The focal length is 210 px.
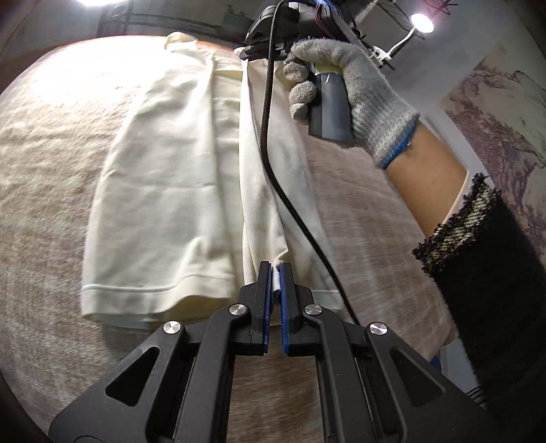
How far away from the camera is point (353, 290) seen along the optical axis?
0.625ft

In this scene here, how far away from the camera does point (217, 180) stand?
7.03 inches

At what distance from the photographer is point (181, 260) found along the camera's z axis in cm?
14.2

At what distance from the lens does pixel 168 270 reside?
0.135 m

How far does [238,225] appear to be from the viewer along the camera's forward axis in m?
0.170

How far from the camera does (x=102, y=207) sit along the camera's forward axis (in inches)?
4.73

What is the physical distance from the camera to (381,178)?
35.6 cm

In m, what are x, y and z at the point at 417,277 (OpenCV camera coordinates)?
(0.227, 0.098, 0.266)

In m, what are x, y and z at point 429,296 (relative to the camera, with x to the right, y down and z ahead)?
(0.257, 0.135, 0.261)

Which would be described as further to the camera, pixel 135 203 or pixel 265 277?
pixel 135 203

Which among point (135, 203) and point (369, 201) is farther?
point (369, 201)

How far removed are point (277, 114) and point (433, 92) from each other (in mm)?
1387

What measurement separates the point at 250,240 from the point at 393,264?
0.203m

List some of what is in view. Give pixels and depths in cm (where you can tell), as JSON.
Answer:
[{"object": "fuzzy grey knit glove", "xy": [351, 91], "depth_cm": 14.8}, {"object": "cream knit garment", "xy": [164, 191], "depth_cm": 15.5}, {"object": "black cable", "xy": [264, 137]}]

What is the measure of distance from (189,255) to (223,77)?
0.924 feet

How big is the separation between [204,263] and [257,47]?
0.793ft

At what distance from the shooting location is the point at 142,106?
0.571 ft

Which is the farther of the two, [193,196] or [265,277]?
[193,196]
